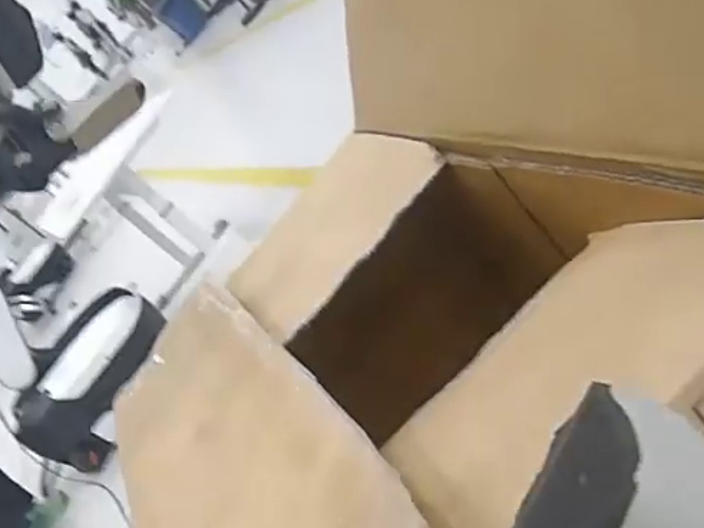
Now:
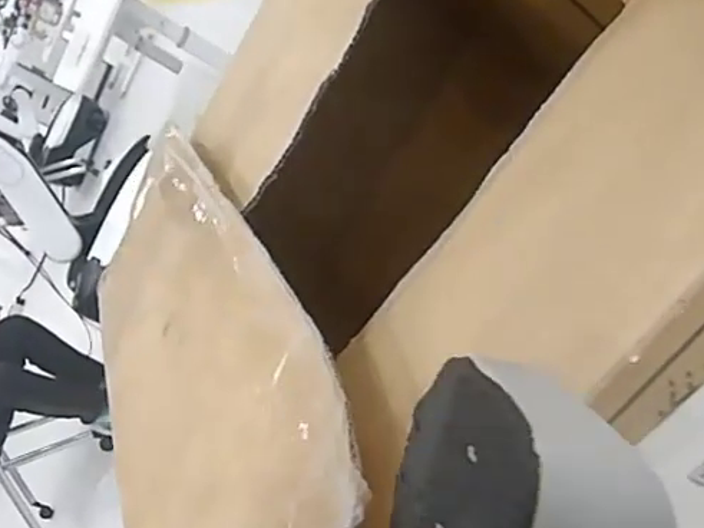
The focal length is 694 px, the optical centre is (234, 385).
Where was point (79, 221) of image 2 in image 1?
[36, 353]
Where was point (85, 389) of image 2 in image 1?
[9, 517]
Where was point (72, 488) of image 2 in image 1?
out of view
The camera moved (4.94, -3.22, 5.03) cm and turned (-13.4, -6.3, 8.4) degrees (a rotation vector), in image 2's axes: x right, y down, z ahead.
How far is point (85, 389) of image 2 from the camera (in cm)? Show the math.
Match in image 1: (9, 517)
Lens distortion: small
With the camera's turn undone = (9, 517) rotated by (13.4, 6.3, -8.4) degrees = (103, 377)
Shift in x = 103 - 85 = 18 px
Pixels from centre = 103 - 234 = -131 px
Depth = (focal length * move right - pixels from centre * move ahead) / shift = (694 * 4.94 - (-131) * 5.03) / 18 = (3428.36 - (-658.93)) / 18 = 4087.29 / 18 = 227.1 cm
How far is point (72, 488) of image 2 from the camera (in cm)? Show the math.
Match in image 1: out of view, so can't triangulate
Depth by eye ~ 276.2 cm
